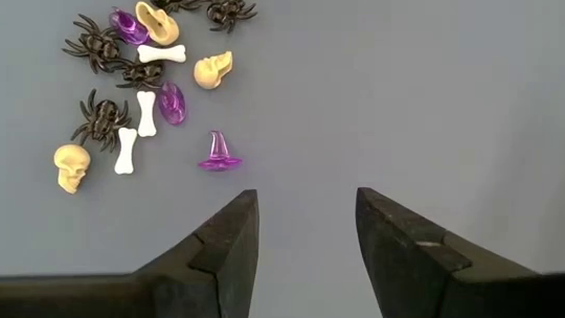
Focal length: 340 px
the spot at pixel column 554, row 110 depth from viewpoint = 22.3 centimetres.
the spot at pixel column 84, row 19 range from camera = 18.0 centimetres.
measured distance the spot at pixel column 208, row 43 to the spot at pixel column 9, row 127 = 11.5 centimetres.
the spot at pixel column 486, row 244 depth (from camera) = 21.2 centimetres.
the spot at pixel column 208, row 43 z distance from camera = 19.2 centimetres.
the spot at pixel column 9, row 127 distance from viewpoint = 17.5 centimetres.
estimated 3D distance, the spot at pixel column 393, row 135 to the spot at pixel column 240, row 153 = 9.3 centimetres.
